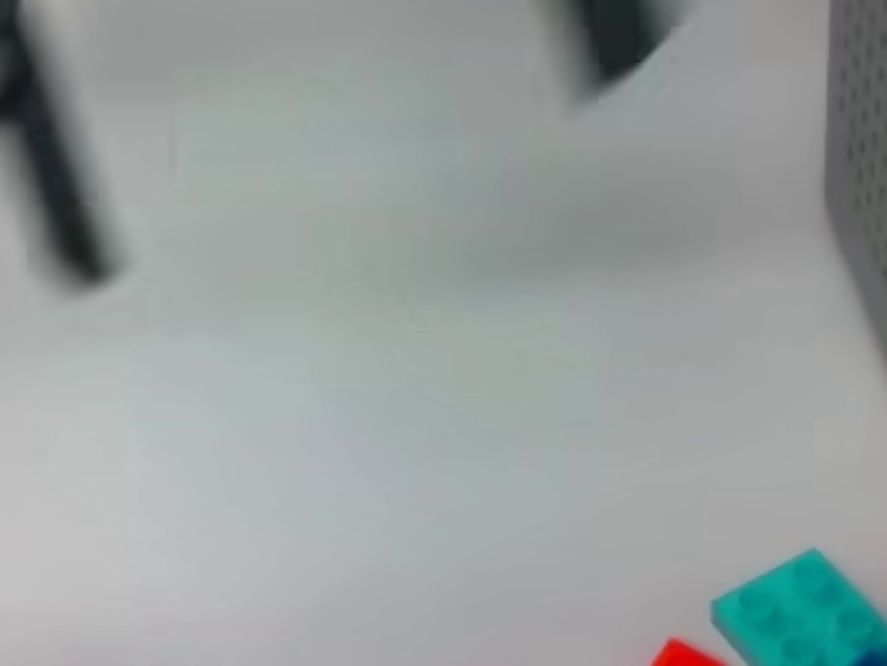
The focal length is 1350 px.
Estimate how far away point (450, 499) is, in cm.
39.1
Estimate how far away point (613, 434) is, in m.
0.395
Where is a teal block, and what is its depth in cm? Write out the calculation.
Pixel: (805, 613)
Endpoints: (747, 662), (861, 594)
Apparent size = √((861 - 747)² + (662 - 594)²) = 133 px
Actual size ≈ 3.2 cm
Depth = focal length × actual size / apparent size = 1350 × 3.2 / 133 = 32.5 cm
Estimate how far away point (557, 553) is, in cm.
36.9
